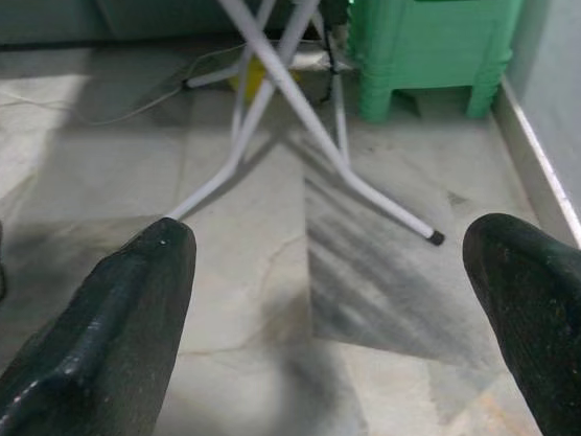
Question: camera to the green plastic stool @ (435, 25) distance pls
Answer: It's roughly 0.893 m from the lens.

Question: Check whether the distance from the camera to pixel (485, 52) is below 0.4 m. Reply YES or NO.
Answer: NO

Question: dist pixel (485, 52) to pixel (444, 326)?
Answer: Straight line: 0.622 m.

